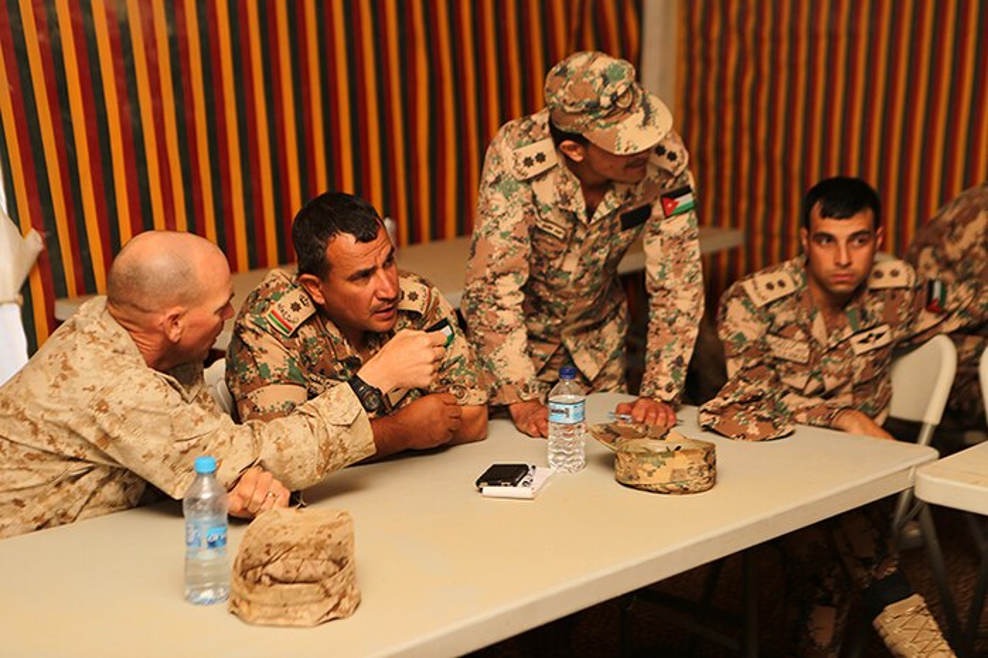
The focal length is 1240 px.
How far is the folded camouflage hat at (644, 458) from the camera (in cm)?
245.3
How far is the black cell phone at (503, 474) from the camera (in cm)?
248.4
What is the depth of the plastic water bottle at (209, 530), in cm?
199.8
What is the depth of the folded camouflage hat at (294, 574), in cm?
188.7
